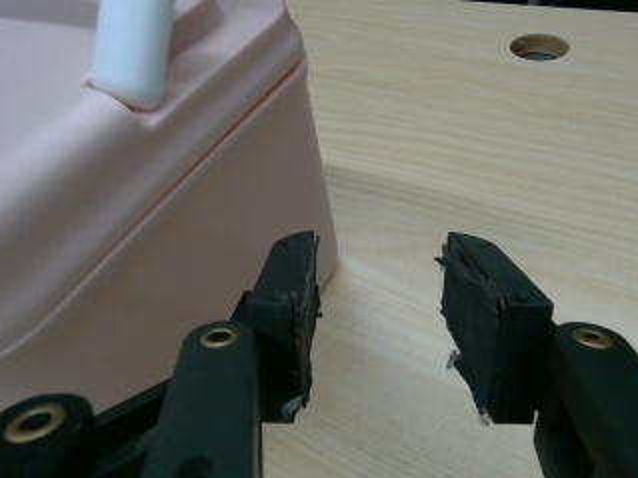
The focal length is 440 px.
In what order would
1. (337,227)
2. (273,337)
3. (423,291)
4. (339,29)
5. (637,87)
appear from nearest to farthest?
(273,337)
(423,291)
(337,227)
(637,87)
(339,29)

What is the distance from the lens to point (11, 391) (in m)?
0.11

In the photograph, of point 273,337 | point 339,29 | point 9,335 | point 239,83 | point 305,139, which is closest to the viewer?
point 273,337

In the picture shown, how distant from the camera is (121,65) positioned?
11.8 centimetres

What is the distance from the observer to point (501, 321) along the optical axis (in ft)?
0.23

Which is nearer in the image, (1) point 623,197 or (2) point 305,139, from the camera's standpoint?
(2) point 305,139

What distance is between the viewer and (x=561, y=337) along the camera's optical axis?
66mm

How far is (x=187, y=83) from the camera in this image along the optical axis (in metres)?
0.13

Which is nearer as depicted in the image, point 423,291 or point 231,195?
point 231,195

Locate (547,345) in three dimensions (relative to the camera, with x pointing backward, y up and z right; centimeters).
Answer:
(-6.9, -1.7, 3.8)

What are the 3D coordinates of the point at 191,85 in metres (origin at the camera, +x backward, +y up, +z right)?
(-0.132, 0.046, -0.038)

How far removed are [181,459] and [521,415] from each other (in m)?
0.06

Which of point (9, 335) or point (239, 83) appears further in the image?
point (239, 83)

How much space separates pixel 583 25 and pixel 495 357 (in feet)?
1.48

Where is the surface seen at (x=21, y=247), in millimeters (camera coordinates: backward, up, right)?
(-106, -2, -70)

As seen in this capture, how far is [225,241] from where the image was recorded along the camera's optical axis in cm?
16.1

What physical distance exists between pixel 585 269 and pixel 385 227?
11.4cm

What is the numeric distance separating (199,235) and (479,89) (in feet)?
0.98

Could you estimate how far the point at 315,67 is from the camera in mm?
416

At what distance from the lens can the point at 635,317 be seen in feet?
0.67

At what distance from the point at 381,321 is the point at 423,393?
4.3 centimetres

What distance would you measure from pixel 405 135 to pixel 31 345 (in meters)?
0.28

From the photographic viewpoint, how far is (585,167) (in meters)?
0.28
